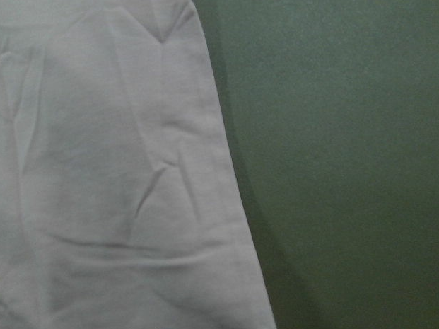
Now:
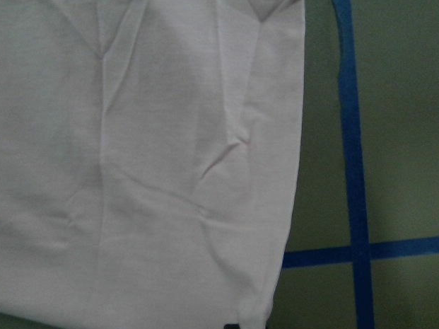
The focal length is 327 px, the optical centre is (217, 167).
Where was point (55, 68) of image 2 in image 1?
out of view
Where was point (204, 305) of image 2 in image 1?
out of view
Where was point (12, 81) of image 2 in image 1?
out of view
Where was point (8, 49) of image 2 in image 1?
out of view
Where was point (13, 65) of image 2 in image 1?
out of view
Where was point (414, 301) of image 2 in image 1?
out of view
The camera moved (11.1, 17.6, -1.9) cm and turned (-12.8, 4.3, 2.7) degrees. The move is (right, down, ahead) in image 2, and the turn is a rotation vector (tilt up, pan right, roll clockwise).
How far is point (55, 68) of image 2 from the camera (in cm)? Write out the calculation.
Same point in image 1: out of view, so can't triangulate
Depth ≈ 18.5 cm
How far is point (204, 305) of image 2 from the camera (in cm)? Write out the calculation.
Same point in image 1: out of view, so can't triangulate
Depth ≈ 18.5 cm
